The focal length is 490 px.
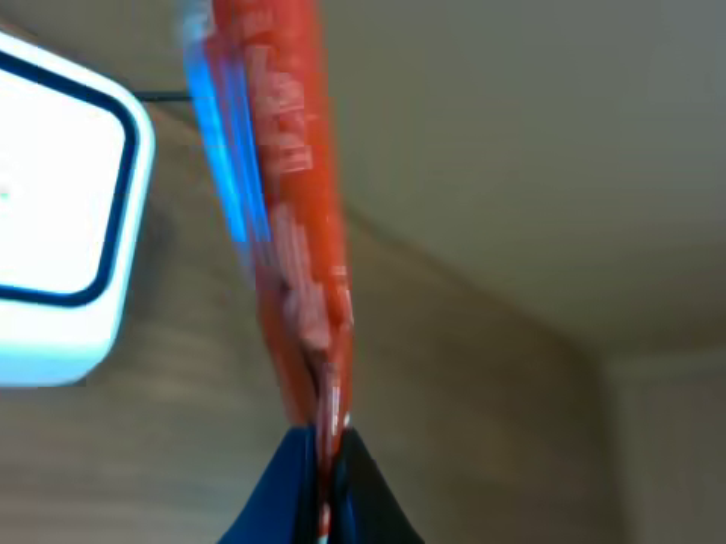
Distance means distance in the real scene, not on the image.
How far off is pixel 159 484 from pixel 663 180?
0.378m

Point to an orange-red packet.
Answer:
(295,227)

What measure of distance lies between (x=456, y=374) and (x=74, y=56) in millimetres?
409

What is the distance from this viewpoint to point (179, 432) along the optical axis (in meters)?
0.260

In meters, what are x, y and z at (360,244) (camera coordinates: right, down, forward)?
(-0.003, -0.024, 0.430)

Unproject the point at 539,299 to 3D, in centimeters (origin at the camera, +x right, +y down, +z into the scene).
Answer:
(19.7, 3.1, 57.0)

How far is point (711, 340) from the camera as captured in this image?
0.659m

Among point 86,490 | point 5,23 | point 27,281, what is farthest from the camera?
point 5,23

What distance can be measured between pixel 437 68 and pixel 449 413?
31.4 cm

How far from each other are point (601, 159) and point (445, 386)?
241 mm

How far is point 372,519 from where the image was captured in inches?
2.38

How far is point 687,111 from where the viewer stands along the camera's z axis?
11.77 inches

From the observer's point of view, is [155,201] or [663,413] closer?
[155,201]

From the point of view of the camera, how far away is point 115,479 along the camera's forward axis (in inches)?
9.01

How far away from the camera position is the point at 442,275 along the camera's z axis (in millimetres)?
521

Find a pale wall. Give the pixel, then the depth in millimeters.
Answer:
(570, 123), 309 millimeters

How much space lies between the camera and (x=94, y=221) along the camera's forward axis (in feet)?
0.592

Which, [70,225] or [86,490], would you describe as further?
[86,490]

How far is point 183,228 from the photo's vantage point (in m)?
0.298
